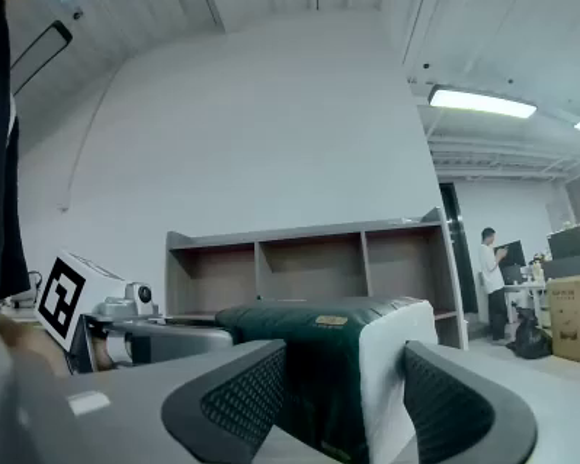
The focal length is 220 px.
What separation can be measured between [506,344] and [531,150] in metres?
2.947

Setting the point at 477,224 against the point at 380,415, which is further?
the point at 477,224

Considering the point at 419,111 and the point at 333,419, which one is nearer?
the point at 333,419

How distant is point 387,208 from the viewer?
2.385 feet

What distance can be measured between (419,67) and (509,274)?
2.769m

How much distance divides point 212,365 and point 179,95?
1401 mm

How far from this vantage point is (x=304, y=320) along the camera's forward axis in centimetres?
11.0

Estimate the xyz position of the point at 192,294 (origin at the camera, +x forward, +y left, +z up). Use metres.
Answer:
(0.759, 0.345, -0.212)

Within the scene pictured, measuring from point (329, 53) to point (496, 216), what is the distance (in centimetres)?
384.4

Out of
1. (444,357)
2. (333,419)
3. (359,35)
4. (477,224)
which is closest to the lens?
(444,357)

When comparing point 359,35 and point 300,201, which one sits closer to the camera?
point 300,201

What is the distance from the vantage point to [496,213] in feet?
9.018

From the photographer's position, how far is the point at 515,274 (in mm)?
1844

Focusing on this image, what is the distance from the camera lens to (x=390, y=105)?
840 mm

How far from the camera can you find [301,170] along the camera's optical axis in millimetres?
823

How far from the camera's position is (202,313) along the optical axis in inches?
27.79

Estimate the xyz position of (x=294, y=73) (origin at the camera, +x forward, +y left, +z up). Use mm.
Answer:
(980, 15, 784)

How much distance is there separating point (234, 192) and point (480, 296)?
360.6 centimetres

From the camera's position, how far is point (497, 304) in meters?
1.983

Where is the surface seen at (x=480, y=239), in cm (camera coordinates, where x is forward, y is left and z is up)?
(272.7, -307.3, -10.2)

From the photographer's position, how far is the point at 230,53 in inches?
44.16

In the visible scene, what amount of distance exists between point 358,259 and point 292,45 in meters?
1.217

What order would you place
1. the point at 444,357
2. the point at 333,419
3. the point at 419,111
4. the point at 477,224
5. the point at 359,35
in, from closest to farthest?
the point at 444,357, the point at 333,419, the point at 359,35, the point at 419,111, the point at 477,224
